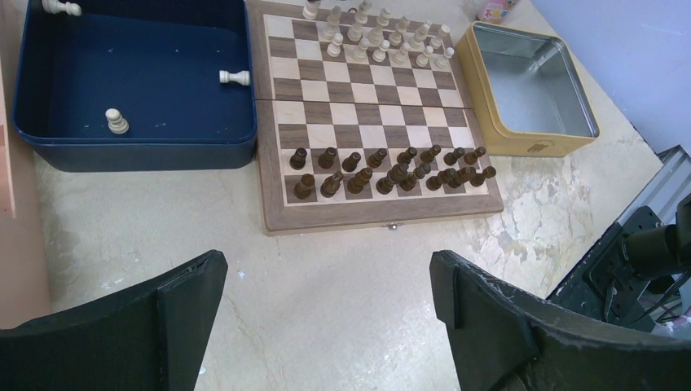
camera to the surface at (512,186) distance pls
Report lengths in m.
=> It's roughly 0.482 metres from the lens.
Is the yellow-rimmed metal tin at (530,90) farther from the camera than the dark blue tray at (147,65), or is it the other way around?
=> That's the yellow-rimmed metal tin.
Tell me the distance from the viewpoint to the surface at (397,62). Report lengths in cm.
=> I'd say 45.6 centimetres.
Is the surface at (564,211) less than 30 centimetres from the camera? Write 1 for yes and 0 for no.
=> 0
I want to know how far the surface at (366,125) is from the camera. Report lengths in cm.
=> About 40.6 centimetres.
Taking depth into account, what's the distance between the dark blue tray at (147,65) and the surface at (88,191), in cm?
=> They're about 14.8 centimetres apart.
